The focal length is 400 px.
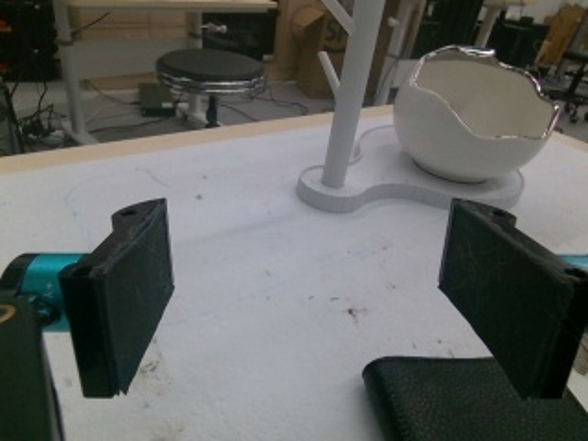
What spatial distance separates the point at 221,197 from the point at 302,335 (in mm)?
147

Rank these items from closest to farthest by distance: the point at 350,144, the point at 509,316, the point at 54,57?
1. the point at 509,316
2. the point at 350,144
3. the point at 54,57

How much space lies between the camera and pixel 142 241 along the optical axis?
0.280 ft

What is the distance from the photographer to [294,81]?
2.83 meters

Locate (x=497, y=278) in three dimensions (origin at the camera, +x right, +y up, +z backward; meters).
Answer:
(0.044, -0.013, -0.089)

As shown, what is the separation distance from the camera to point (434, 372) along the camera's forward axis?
19.1 centimetres

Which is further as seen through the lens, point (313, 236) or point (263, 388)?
point (313, 236)

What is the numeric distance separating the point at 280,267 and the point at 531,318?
0.632 feet

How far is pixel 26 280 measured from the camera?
2.92 inches

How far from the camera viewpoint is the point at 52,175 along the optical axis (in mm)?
315

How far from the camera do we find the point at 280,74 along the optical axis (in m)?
2.81

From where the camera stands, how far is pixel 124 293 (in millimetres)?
75

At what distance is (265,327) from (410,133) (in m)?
0.23

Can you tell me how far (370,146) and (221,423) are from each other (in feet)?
1.06

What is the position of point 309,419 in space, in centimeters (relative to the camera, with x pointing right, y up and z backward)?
(0.7, -9.0, -18.0)

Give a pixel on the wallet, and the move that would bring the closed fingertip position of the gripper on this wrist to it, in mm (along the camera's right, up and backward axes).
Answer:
(469, 405), offset (74, -74, -65)

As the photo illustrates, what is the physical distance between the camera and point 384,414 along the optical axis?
0.17 metres

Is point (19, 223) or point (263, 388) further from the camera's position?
point (19, 223)
